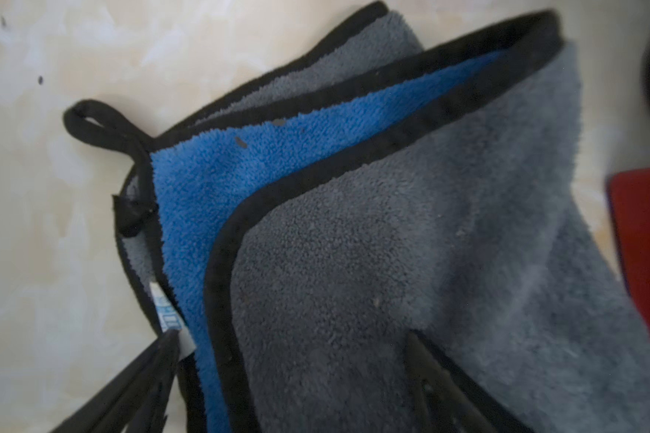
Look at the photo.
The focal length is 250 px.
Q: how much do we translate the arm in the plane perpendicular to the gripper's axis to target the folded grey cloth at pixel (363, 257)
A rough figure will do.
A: Adjust 3 cm right and 3 cm up.
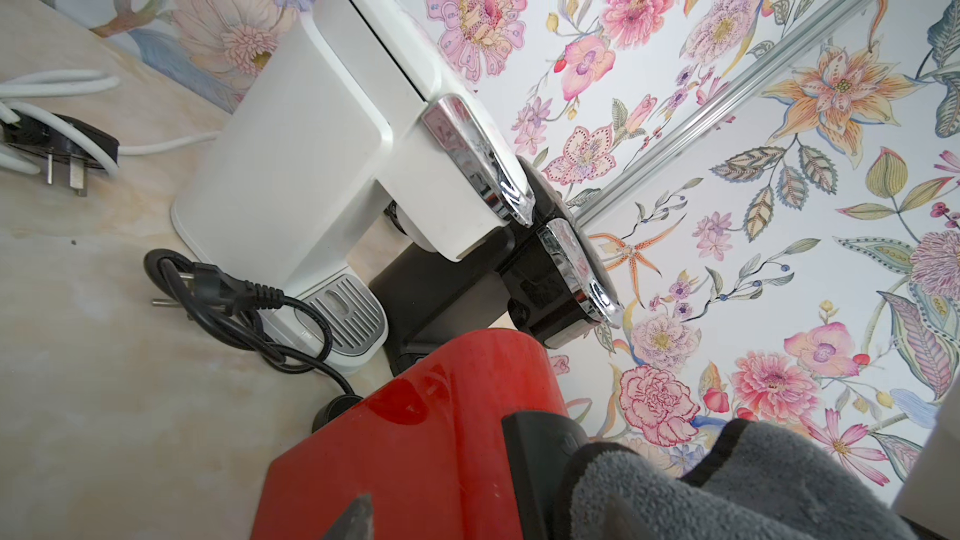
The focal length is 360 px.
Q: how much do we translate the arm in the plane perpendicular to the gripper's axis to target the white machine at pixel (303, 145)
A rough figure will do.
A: Adjust 13 cm left and 7 cm up.
